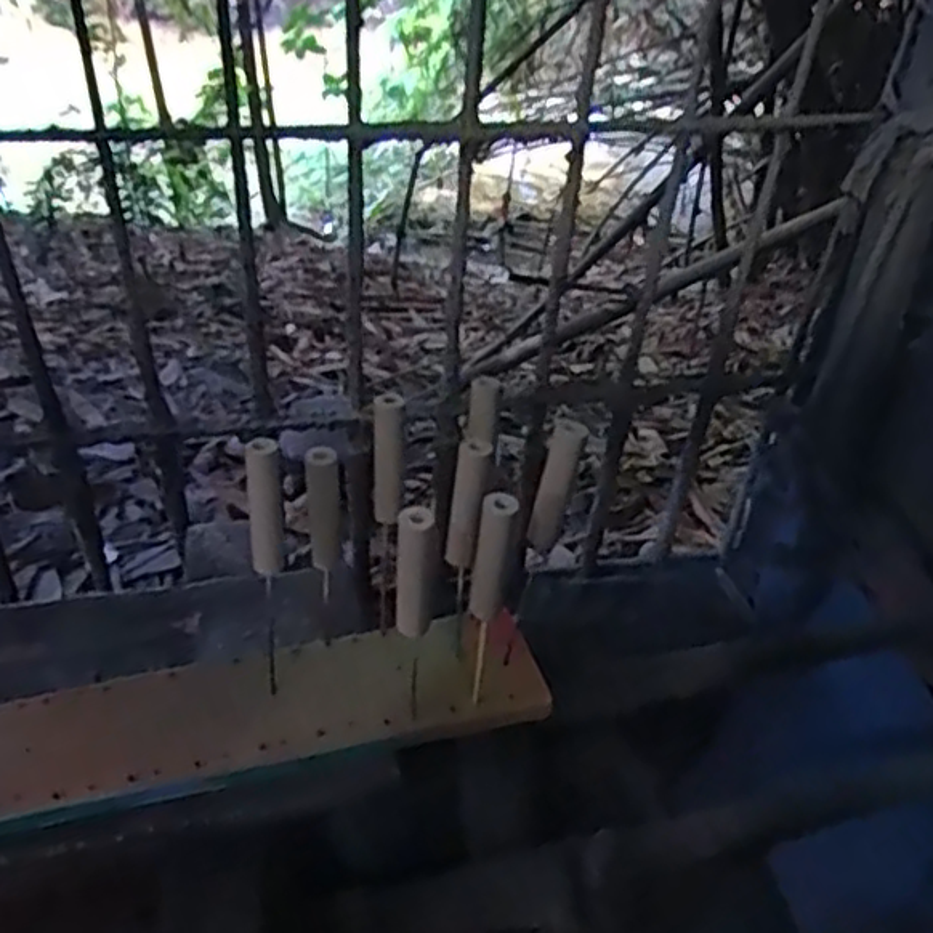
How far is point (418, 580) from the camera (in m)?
0.513
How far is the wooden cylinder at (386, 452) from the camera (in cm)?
57.0
